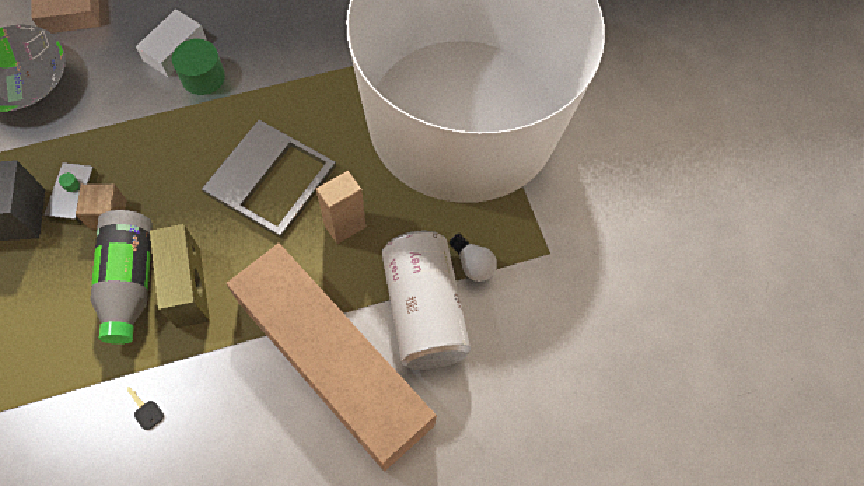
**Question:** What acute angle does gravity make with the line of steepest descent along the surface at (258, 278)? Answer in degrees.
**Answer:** About 90°.

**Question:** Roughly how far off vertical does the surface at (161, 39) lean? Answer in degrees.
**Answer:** About 90°.

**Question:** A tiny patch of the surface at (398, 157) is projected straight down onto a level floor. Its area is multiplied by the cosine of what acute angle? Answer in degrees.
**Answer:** About 85°.

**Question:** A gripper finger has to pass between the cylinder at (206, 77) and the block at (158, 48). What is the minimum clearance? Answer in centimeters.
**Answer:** About 0.7 cm.

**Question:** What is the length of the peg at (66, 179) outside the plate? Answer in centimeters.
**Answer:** About 1.1 cm.

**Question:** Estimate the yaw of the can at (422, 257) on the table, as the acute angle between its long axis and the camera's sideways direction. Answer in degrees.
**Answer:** About 79°.

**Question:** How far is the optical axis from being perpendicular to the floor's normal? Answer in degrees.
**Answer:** About 65°.

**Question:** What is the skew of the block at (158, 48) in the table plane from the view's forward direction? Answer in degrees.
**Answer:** About 31°.

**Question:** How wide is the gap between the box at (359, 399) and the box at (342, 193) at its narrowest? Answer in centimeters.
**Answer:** About 5.3 cm.

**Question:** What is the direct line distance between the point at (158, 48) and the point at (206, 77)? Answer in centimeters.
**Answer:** About 7.1 cm.

